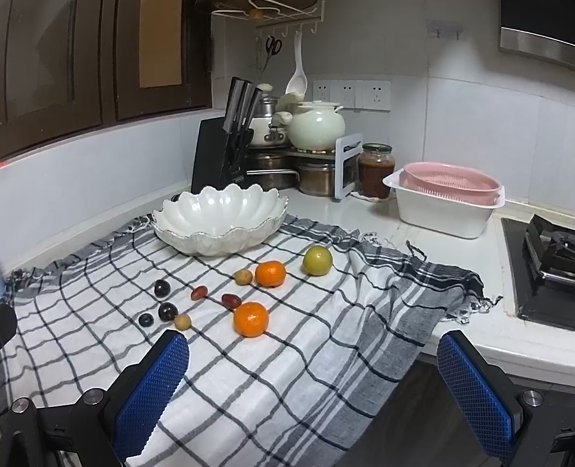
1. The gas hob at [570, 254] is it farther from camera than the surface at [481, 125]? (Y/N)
N.
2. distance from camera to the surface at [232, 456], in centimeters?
23.8 cm.
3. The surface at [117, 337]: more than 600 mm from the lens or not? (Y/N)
N.
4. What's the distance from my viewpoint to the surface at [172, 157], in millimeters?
793 mm.
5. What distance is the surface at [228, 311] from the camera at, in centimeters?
41.2 cm.
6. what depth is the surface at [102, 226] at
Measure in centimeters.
63.4 cm.
